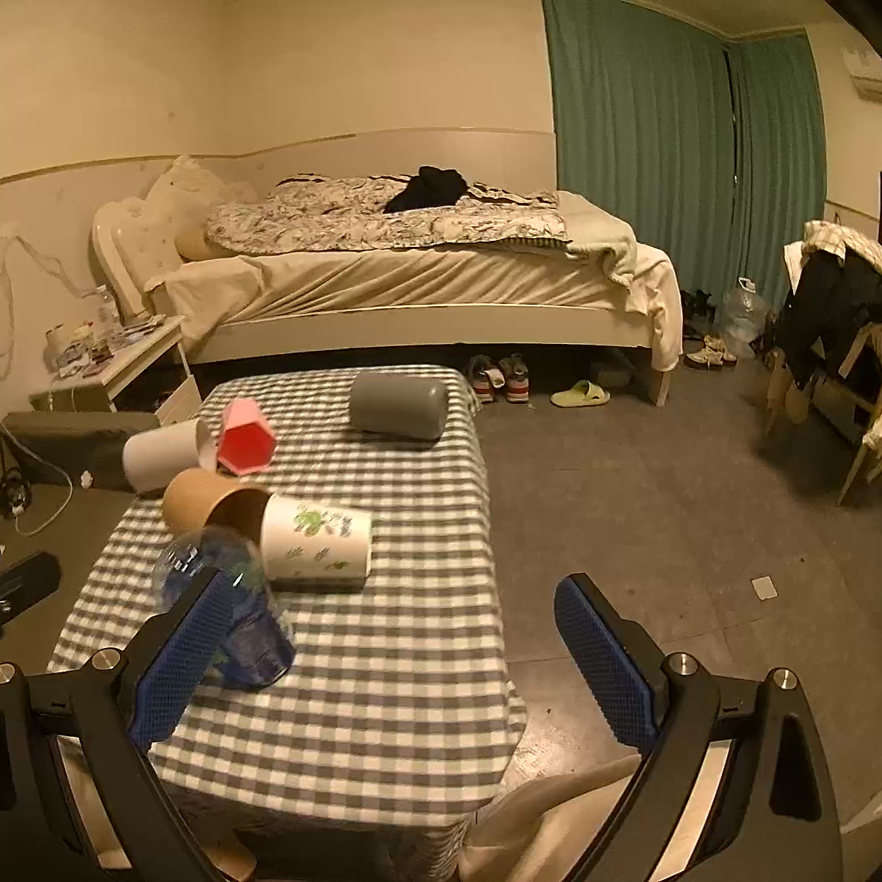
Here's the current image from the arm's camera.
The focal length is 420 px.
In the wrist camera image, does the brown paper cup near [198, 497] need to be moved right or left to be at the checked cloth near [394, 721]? right
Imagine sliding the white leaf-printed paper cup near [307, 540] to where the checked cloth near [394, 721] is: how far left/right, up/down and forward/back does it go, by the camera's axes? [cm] right 6.4cm, then down 11.1cm, then back 6.7cm
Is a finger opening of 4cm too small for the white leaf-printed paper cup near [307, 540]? yep
